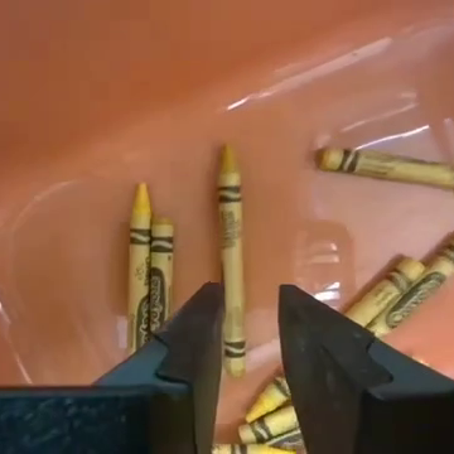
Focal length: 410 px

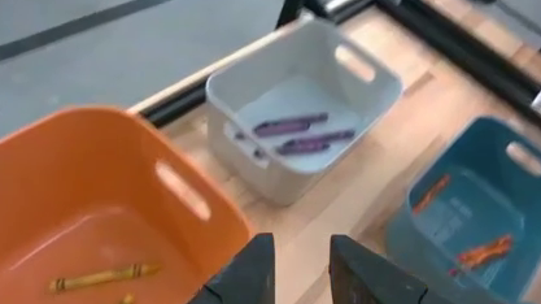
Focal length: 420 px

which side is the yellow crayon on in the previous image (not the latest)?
right
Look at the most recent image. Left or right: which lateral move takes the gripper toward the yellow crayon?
left
